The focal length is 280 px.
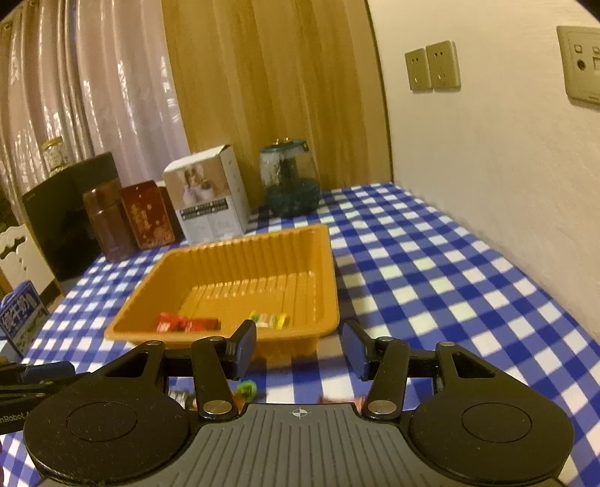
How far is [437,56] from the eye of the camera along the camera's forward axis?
13.86 inches

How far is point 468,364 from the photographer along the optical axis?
0.07 m

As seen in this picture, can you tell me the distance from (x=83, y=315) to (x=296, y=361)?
438mm

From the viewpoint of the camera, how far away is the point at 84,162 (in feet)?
2.27

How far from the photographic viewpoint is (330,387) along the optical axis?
9.65 inches

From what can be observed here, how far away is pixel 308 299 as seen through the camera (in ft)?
1.21

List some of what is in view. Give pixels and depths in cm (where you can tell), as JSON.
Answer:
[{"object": "yellow-green candy", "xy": [270, 319], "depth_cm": 32.7}, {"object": "blue carton", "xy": [22, 318]}, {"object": "orange plastic tray", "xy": [330, 285], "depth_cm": 28.0}]

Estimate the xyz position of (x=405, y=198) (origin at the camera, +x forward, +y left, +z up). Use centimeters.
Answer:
(60.8, -24.6, 14.0)

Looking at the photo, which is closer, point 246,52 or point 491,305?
point 491,305

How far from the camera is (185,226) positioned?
57.6cm

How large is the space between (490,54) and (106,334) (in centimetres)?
61.9

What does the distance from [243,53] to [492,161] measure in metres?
0.57

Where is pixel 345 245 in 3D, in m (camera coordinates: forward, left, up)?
(0.476, -0.077, 0.023)

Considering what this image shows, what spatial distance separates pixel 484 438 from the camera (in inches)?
1.56

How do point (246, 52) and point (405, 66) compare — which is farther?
point (246, 52)

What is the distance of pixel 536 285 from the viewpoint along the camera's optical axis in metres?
0.28

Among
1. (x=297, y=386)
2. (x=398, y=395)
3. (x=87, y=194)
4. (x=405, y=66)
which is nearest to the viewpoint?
(x=398, y=395)

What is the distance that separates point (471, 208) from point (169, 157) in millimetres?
1518
